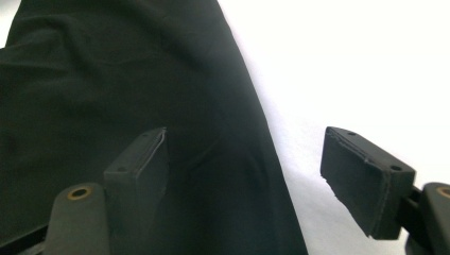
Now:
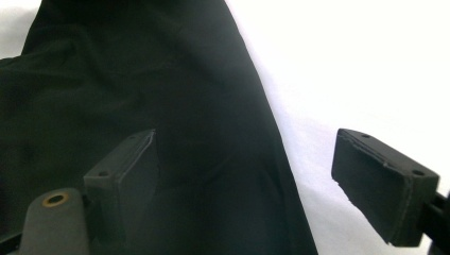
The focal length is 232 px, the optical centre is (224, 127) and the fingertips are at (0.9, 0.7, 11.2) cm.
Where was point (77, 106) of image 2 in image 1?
[62, 96]
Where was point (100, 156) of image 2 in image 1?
[85, 146]
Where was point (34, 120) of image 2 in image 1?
[18, 112]
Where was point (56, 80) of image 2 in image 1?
[40, 71]
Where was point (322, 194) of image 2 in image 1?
[309, 178]
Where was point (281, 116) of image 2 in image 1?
[267, 101]
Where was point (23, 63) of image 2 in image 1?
[6, 55]
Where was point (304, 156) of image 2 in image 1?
[291, 140]
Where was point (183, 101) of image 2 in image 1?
[168, 89]
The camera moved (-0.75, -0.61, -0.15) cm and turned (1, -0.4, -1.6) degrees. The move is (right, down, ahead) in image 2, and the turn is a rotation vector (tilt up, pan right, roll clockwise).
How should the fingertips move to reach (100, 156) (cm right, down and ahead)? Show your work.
Match in image 1: (85, 146)
Lens distortion: small
Corrected for the turn = (85, 146) rotated by (-1, 0.4, 1.6) degrees = (86, 146)
Shift in x = 86 - 100 = -14 px
Pixels from centre = 86 - 224 = -138 px
Depth = (focal length * move right - pixels from centre * move ahead) / shift = (232 * (-0.75) - (-138) * (-0.15)) / (-14) = (-174 - 20.7) / (-14) = -194.7 / (-14) = 13.9 cm
Right of the camera = (x - centre x) * depth / focal length = (100 - 224) * 13.9 / 232 = -7.4 cm
Down from the camera = (y - centre y) * depth / focal length = (156 - 127) * 13.9 / 232 = 1.7 cm
From the fingertips = (right, down, depth) - fingertips = (-7.4, 1.7, 13.9) - (0.9, 0.7, 11.2) = (-8.3, 1.0, 2.7) cm
Between the fingers? no
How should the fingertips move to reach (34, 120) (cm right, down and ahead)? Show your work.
Match in image 1: (18, 112)
Lens distortion: small
Corrected for the turn = (18, 112) rotated by (-1, 0.4, 1.6) degrees = (22, 110)
Shift in x = 22 - 34 = -12 px
Pixels from centre = 22 - 224 = -202 px
Depth = (focal length * move right - pixels from centre * move ahead) / shift = (232 * (-0.75) - (-202) * (-0.15)) / (-12) = (-174 - 30.3) / (-12) = -204.3 / (-12) = 17.0 cm
Right of the camera ≈ -14.1 cm
Down from the camera ≈ -0.5 cm
From the fingertips = (right, down, depth) - fingertips = (-14.1, -0.5, 17.0) - (0.9, 0.7, 11.2) = (-15.0, -1.2, 5.8) cm
Between the fingers? no
